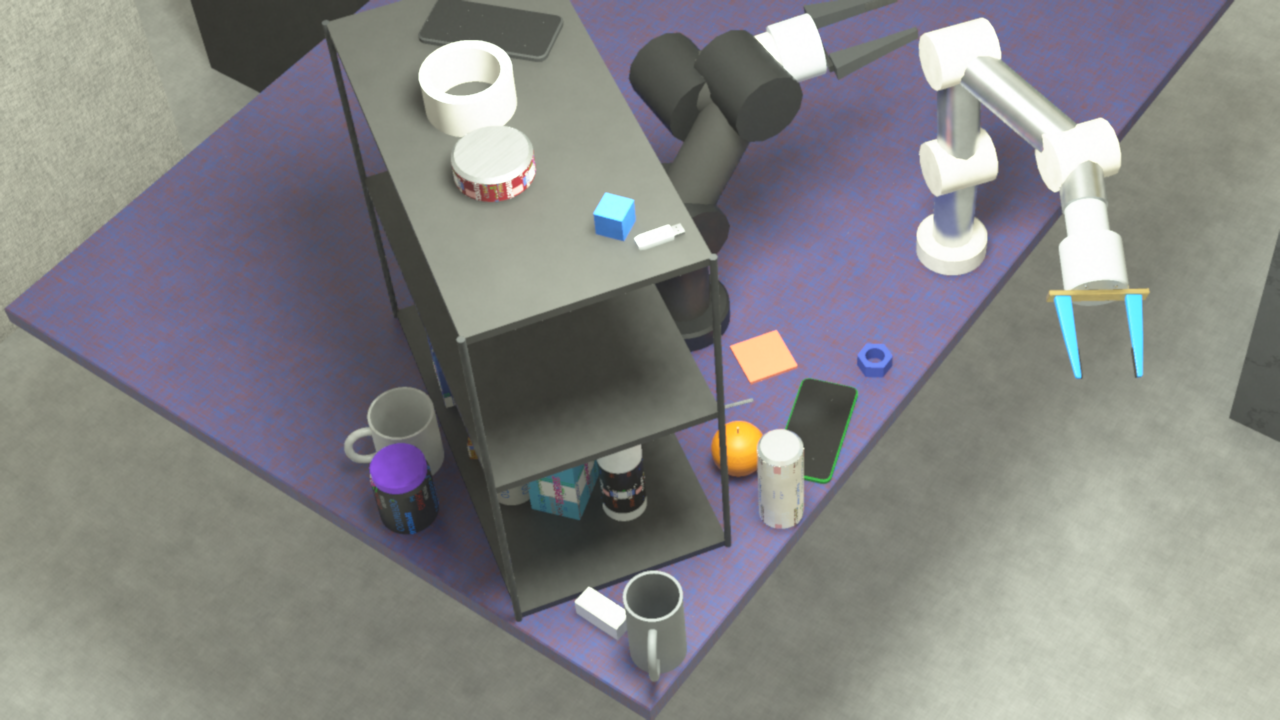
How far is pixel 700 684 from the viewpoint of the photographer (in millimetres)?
3191

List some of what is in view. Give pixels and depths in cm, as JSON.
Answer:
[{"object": "nut", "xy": [874, 367], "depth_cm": 248.1}, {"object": "plug", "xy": [658, 237], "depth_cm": 196.8}]

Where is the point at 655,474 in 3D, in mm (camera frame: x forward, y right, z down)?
(2408, 19, 139)

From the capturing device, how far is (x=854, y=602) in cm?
327.1

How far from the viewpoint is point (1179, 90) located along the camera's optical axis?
13.096ft

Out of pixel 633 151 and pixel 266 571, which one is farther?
pixel 266 571

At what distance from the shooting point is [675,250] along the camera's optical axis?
196.9cm

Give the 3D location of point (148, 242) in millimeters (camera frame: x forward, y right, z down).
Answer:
(2729, -679, -162)

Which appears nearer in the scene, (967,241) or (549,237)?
(549,237)

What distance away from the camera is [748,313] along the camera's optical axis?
2577 millimetres

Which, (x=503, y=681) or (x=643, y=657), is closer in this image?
(x=643, y=657)

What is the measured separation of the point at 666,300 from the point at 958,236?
0.393 meters

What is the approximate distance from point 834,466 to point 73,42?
185.4cm

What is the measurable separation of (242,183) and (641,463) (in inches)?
32.58

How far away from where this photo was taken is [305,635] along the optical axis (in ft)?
10.822

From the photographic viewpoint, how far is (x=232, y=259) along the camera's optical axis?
2.699m

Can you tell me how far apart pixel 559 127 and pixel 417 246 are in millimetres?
322

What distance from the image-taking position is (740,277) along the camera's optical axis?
2.618 m
